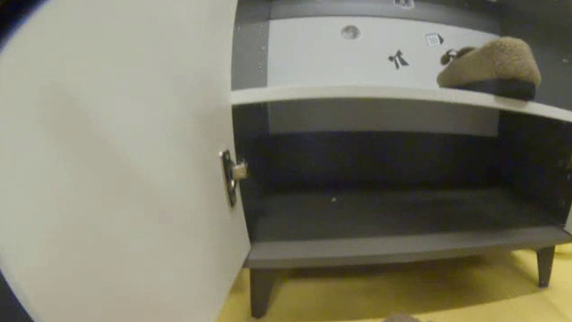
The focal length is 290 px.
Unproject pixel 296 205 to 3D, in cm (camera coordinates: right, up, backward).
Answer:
(1.6, -7.9, -44.3)

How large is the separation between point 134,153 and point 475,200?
47.7 cm

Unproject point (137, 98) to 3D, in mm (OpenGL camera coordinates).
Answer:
(-93, 48, -156)

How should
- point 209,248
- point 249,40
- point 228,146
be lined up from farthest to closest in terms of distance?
point 249,40
point 228,146
point 209,248

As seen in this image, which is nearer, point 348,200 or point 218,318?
point 218,318

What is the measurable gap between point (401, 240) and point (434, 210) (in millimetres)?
113

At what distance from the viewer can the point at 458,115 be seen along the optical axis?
1.670 feet

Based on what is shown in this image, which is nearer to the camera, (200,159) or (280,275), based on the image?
(200,159)

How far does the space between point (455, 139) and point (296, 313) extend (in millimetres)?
483

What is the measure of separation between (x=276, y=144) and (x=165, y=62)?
39.7 centimetres

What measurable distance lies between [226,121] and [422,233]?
0.274 metres

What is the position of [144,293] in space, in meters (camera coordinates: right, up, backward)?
(-0.092, -0.081, -0.141)

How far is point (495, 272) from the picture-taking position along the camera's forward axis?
0.341m

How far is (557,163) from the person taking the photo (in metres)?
0.298

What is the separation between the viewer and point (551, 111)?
23.6 centimetres

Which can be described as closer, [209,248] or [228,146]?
[209,248]

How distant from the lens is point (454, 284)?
34.1 centimetres

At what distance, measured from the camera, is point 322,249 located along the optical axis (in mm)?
305

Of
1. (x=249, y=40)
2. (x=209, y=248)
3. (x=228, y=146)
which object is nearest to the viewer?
(x=209, y=248)

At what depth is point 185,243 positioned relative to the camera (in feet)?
0.656

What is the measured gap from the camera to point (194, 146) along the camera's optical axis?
0.230 meters

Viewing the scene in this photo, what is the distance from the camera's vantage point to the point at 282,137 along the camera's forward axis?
1.857 feet

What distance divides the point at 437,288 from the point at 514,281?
144 millimetres
